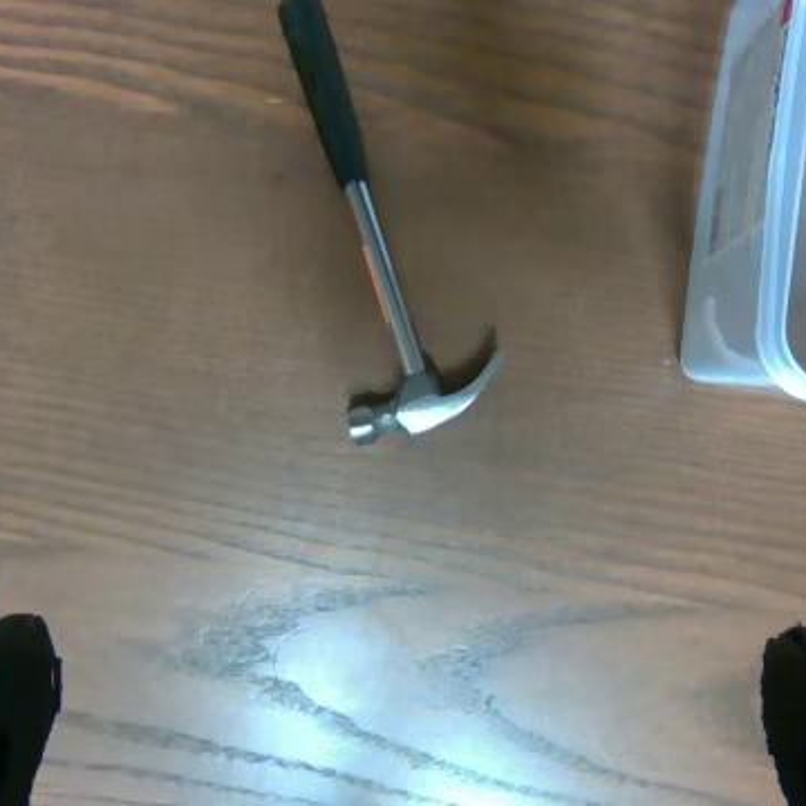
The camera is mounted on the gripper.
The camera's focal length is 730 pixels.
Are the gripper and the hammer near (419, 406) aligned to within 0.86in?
no
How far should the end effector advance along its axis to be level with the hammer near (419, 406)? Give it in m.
0.184
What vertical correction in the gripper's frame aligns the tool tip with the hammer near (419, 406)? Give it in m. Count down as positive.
0.054
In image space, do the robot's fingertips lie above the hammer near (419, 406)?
no
